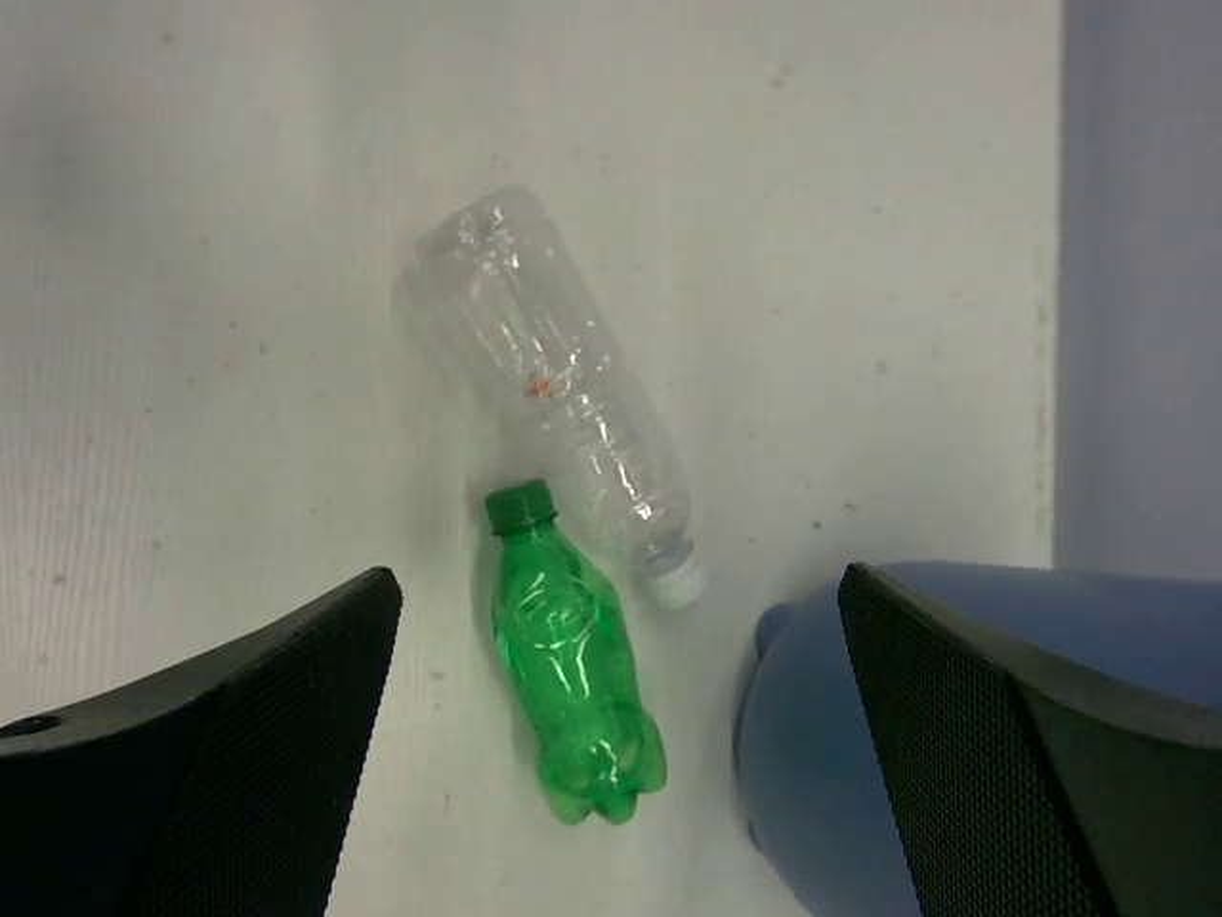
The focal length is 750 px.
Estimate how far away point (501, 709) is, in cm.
37.4
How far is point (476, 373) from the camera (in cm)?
36.8
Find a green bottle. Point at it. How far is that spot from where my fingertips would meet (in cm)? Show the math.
Where the fingertips would meet: pixel (619, 561), depth ≈ 14.9 cm
Green bottle: pixel (558, 619), depth ≈ 33.4 cm
Forward = object depth − fingertip depth = 33.4 − 14.9 = 18.5 cm
Right of the fingertips ≈ -2.9 cm
Down from the fingertips ≈ 4.8 cm
Distance = √(forward² + right² + down²) = √(18.5² + (-2.9)² + 4.8²) = 19.3 cm
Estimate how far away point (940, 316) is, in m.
0.490
